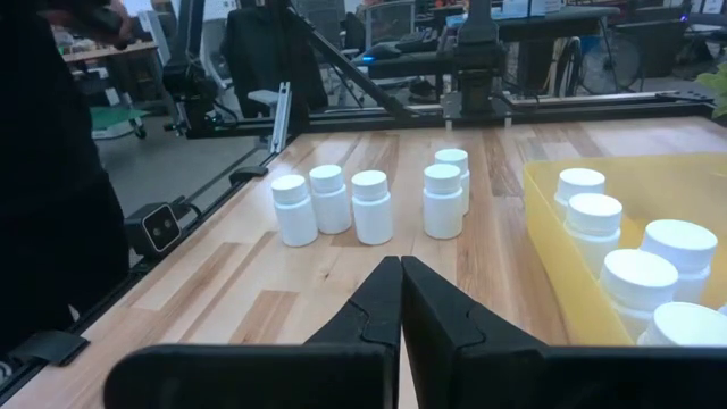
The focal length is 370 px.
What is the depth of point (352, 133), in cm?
74.1
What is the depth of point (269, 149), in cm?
69.5
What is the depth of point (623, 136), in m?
0.579
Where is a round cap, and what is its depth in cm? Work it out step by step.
Pixel: (369, 182)
Edges: (353, 185), (387, 185)
Apparent span = 387 - 353 = 34 px
Actual span ~ 3.4 cm
Depth = focal length * actual span / apparent span = 370 * 3.4 / 34 = 37.0 cm
